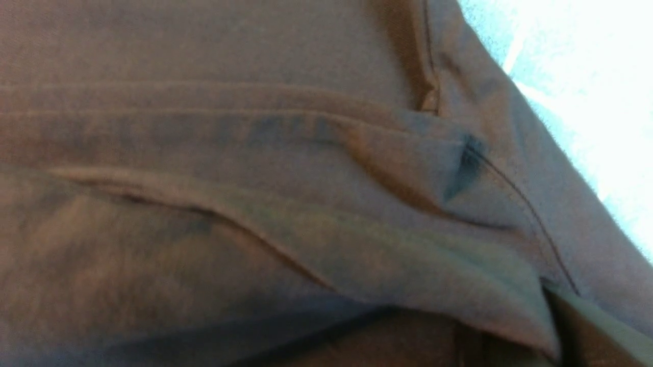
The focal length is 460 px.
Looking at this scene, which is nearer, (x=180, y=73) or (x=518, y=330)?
(x=518, y=330)

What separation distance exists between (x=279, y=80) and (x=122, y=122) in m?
0.05

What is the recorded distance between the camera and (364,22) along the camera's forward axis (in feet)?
0.47

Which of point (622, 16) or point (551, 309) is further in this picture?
point (622, 16)

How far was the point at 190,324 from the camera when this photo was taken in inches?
5.01

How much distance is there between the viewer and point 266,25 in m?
0.14

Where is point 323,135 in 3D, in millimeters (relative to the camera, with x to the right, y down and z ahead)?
(0, -16, 134)

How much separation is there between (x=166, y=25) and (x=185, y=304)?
80mm

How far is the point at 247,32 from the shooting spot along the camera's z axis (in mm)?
139

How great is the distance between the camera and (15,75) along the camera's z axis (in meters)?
0.13

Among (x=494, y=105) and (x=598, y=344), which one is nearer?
(x=598, y=344)

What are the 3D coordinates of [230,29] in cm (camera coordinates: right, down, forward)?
(-2.8, -4.8, 13.8)

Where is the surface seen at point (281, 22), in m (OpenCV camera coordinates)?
(-0.013, -0.050, 0.140)

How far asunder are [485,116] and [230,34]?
0.08 metres

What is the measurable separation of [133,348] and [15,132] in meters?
0.07

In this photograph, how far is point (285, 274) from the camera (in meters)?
0.13

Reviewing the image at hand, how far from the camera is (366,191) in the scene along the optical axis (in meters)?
0.13

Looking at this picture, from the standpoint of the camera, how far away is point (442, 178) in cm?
13.1

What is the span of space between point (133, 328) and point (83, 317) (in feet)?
0.04

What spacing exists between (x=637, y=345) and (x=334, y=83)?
0.10m

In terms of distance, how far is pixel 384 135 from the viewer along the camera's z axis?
133 mm
